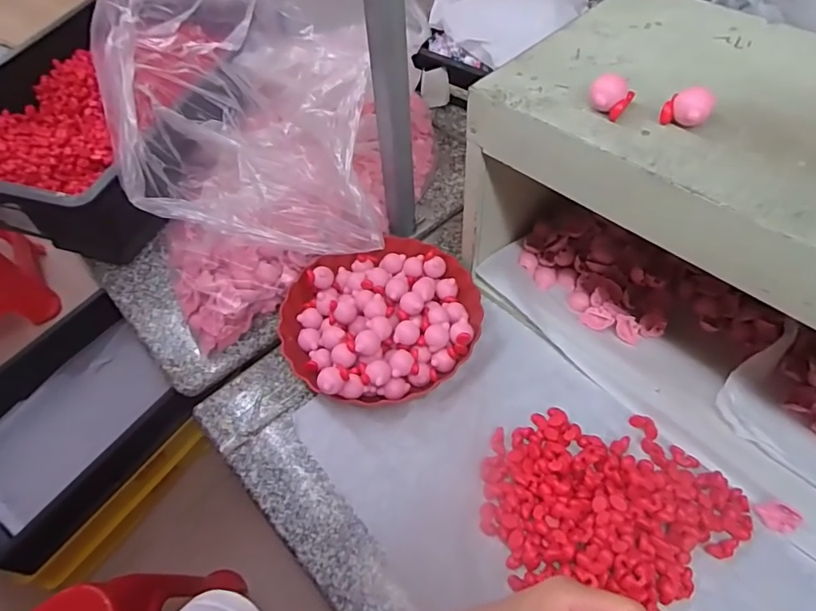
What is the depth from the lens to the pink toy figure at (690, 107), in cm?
39.5
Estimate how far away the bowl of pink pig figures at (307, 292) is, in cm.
61.4
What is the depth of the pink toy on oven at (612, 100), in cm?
41.2
